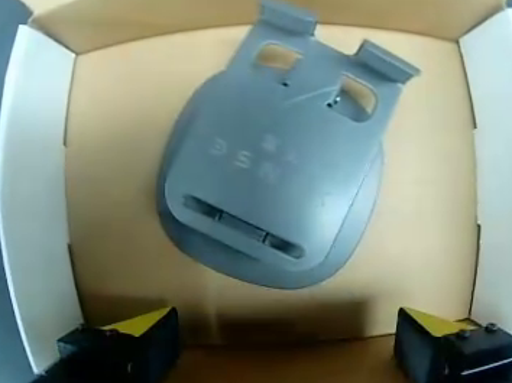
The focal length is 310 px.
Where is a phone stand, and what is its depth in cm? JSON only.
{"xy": [271, 191], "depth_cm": 9.8}
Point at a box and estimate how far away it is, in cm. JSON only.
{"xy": [44, 198], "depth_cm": 9.7}
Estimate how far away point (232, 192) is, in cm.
9.7
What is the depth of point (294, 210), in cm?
9.9
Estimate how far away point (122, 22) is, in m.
0.094
